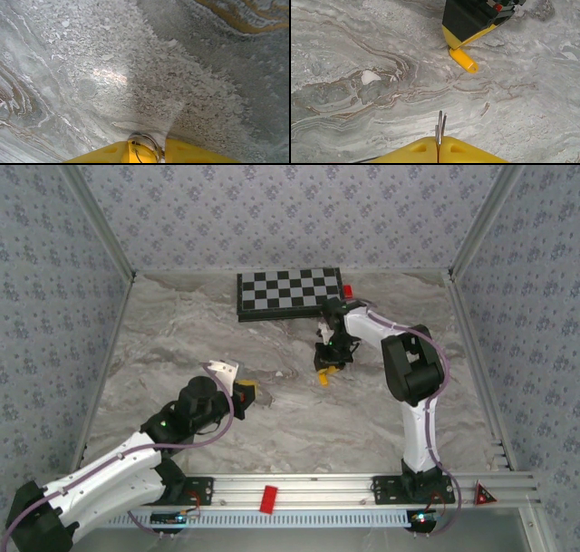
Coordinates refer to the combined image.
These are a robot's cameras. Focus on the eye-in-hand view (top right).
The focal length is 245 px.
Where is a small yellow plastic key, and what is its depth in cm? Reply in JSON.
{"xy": [463, 59], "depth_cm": 34.1}
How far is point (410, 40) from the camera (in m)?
0.334
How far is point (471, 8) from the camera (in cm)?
28.9
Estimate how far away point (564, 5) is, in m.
0.549
